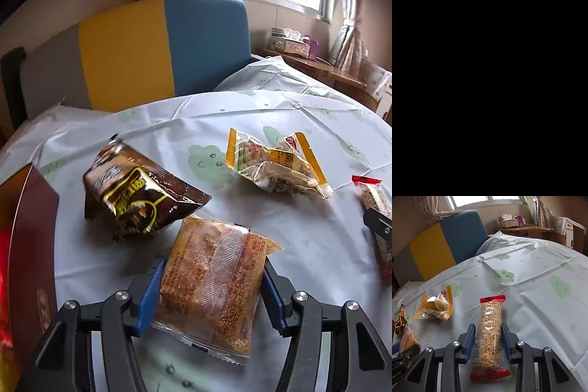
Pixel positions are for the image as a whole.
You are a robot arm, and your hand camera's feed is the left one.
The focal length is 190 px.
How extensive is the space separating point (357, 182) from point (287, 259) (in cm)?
13.8

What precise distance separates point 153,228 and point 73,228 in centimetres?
9.5

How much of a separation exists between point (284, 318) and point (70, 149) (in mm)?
309

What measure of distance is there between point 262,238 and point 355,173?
186 millimetres

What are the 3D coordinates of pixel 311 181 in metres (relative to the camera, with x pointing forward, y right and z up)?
(0.144, 0.105, 0.015)

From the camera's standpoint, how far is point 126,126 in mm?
247

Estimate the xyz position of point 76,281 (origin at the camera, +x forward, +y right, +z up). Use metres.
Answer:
(0.114, -0.098, -0.066)

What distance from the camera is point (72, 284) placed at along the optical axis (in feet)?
0.371

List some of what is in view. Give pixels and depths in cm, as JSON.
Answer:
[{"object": "worktop", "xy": [317, 241], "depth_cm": 12.6}]

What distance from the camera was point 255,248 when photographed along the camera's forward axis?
0.100 m

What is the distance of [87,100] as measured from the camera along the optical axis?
2.099 feet

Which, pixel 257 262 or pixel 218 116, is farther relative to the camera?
pixel 218 116

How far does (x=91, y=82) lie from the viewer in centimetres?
59.8

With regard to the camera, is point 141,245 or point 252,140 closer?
point 141,245

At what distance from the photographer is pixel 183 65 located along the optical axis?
2.146 ft

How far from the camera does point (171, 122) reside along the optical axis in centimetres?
23.8

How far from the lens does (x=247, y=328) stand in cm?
7.8

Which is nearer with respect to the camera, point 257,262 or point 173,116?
point 257,262
